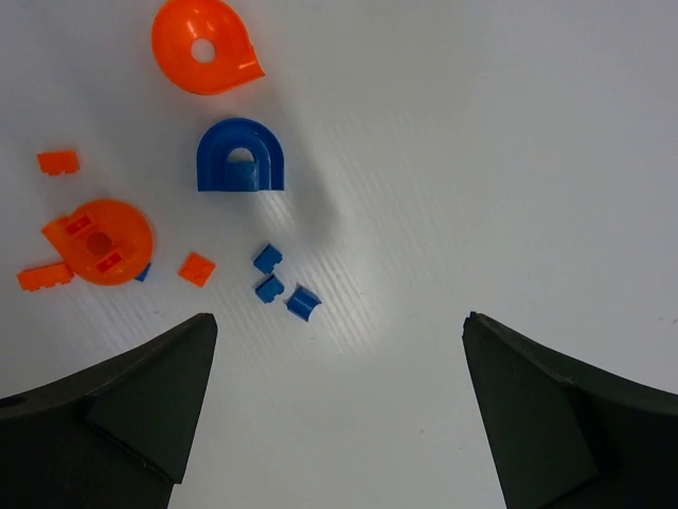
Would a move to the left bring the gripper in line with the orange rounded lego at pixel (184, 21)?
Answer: yes
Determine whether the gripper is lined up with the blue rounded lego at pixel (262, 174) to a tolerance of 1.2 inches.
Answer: no
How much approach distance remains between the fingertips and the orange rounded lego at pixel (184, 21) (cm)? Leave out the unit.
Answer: 14.3
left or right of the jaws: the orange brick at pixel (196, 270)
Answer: left
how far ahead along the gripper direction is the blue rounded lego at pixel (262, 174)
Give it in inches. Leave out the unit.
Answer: 4.3
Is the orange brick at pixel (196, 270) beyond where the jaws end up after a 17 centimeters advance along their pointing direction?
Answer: no
